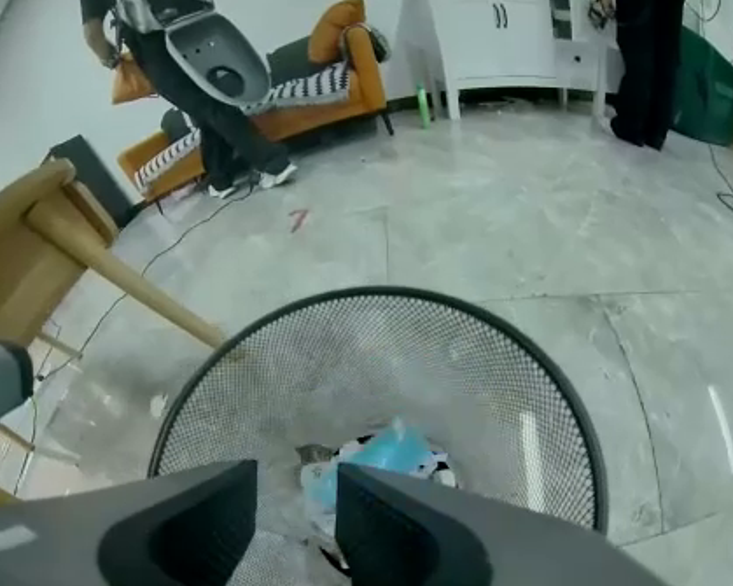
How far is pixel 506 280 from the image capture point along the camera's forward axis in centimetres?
49.9

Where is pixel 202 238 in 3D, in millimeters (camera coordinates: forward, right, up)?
(972, -674, 253)

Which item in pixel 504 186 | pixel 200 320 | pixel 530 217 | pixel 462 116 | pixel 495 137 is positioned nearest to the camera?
pixel 200 320

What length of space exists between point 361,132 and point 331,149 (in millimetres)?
279

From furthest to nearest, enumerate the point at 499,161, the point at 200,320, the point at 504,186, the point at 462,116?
the point at 462,116, the point at 499,161, the point at 504,186, the point at 200,320

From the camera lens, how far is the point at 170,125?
1.533 meters

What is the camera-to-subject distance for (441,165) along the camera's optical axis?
0.918m

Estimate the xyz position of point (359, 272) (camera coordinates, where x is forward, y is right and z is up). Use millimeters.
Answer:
(591, -14, 46)

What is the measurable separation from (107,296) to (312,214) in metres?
1.088

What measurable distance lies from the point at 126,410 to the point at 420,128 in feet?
5.445

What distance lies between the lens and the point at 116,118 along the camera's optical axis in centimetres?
143.9

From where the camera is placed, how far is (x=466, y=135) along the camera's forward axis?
111.6cm

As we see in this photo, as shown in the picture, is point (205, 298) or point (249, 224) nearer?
point (205, 298)

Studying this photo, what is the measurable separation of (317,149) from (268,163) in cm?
51.3

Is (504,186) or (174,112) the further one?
(174,112)

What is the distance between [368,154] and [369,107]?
0.839 feet

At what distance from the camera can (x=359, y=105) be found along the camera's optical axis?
1.160 meters

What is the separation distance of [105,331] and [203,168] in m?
1.108

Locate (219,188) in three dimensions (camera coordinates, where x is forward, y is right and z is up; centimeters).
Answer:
(127.6, -76.7, 60.7)

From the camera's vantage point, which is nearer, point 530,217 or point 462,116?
point 530,217

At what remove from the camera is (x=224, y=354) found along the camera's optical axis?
15.8 centimetres

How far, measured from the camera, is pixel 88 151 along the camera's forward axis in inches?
59.07

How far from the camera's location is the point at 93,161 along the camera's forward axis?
1.566 meters
